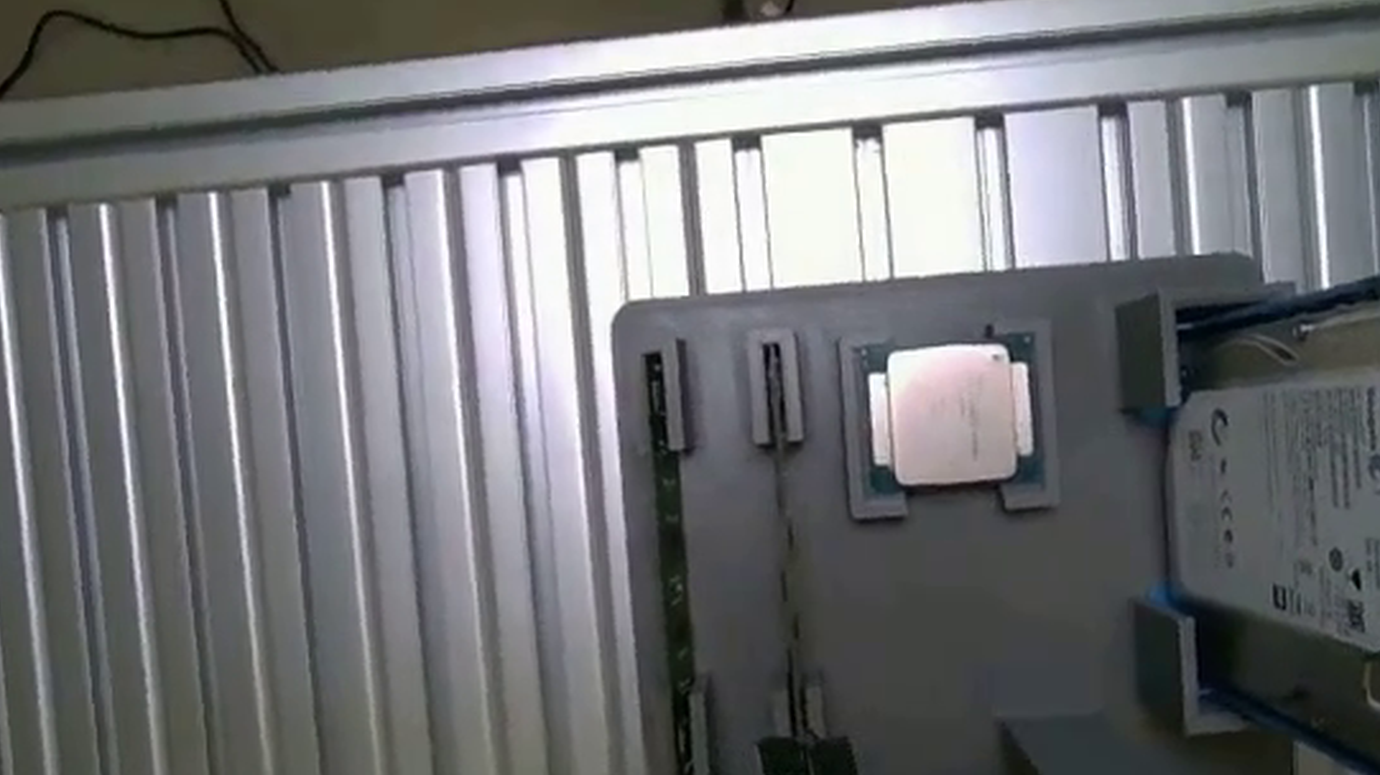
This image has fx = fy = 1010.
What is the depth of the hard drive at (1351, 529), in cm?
22.3
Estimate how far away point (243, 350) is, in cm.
34.1
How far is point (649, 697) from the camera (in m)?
0.33
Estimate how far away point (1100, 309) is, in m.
0.32
